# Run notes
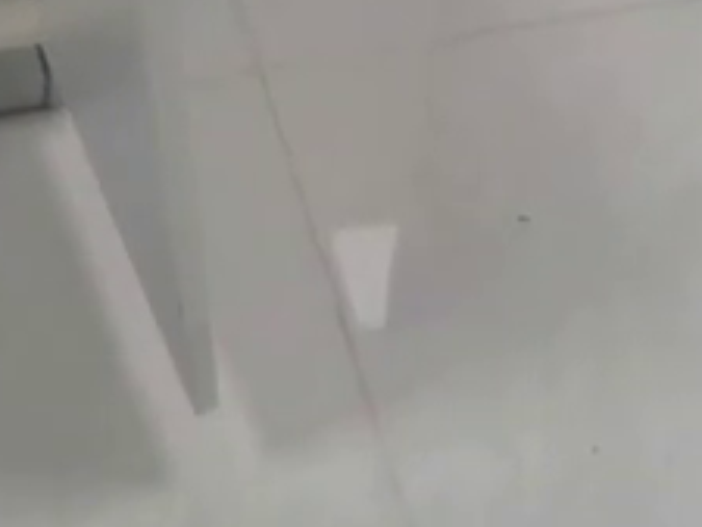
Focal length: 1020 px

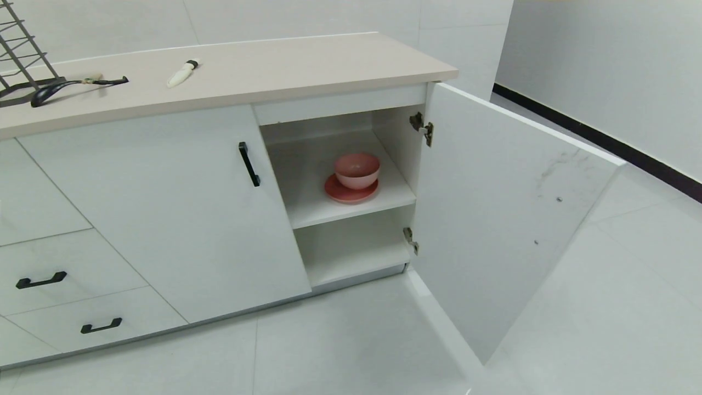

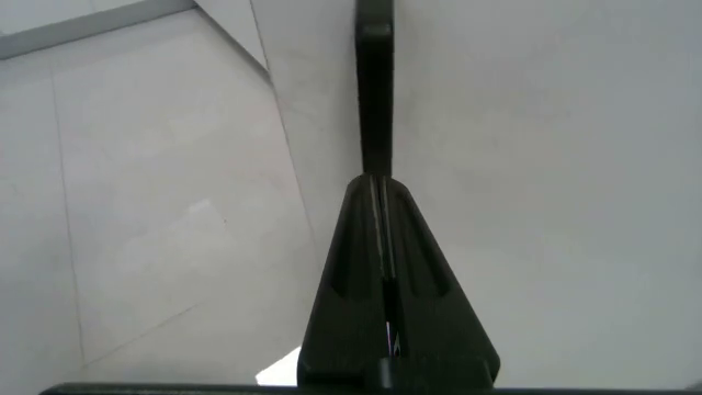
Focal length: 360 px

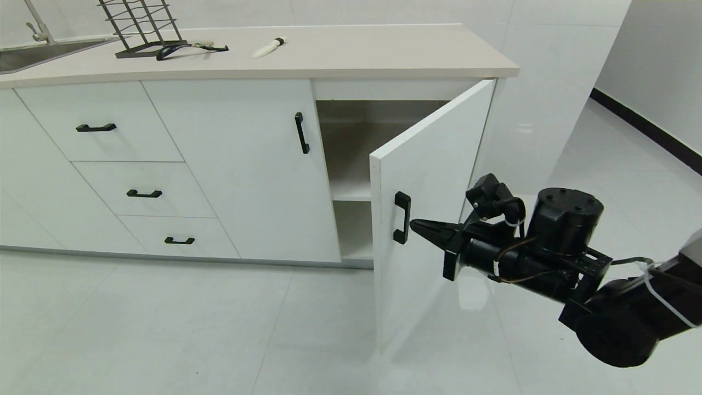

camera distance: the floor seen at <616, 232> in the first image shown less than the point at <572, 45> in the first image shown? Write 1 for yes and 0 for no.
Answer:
1
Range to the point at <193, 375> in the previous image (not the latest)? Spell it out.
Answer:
sixty-eight centimetres
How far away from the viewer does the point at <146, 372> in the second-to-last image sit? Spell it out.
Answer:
sixty-eight centimetres
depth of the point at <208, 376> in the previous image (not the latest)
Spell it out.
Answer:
sixty-seven centimetres
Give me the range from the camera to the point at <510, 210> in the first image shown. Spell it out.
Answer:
ninety-one centimetres
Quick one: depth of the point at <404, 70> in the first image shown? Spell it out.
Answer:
one hundred one centimetres
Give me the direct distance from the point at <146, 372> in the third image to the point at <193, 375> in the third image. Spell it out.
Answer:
nine centimetres
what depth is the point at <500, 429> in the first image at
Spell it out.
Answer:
seventy-nine centimetres
